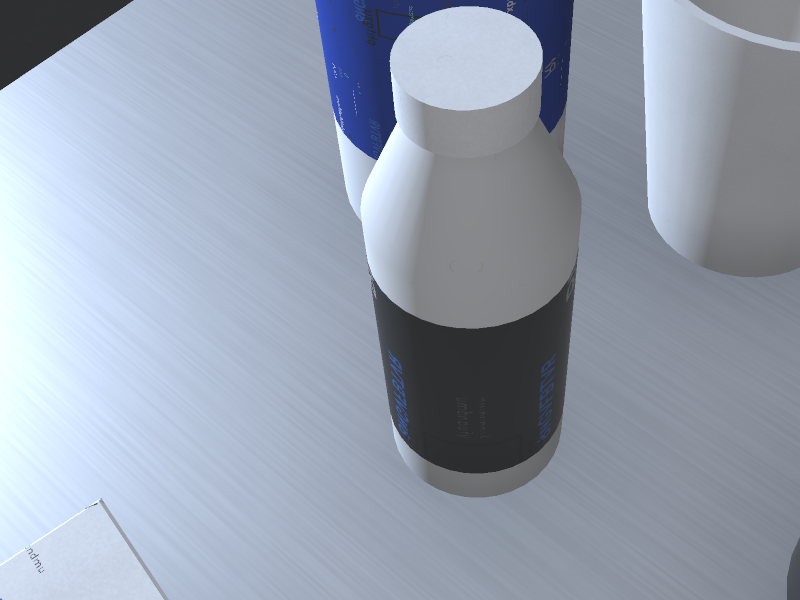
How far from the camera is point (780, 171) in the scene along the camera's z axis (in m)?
0.308

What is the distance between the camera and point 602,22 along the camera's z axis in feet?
1.427

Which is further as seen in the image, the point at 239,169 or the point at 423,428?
the point at 239,169

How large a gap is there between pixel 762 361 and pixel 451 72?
6.70 inches

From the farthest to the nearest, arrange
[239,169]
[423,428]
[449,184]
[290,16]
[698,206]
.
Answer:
1. [290,16]
2. [239,169]
3. [698,206]
4. [423,428]
5. [449,184]

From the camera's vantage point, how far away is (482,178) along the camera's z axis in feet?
0.743

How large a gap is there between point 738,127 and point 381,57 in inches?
3.85

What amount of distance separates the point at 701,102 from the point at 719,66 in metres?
0.017

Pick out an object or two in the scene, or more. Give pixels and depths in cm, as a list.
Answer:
- bottle (472, 254): 23.5 cm

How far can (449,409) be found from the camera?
11.09 inches

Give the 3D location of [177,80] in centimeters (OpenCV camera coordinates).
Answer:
(-8.6, -8.5, 43.2)

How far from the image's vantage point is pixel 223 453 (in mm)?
334

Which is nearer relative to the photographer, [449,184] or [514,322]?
[449,184]

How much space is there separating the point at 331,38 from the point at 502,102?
12.2 cm

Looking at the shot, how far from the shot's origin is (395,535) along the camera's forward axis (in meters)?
0.315

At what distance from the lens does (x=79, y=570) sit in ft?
0.794

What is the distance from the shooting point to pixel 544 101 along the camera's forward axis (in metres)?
0.331

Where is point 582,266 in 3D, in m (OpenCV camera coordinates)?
(0.060, -0.011, 0.366)
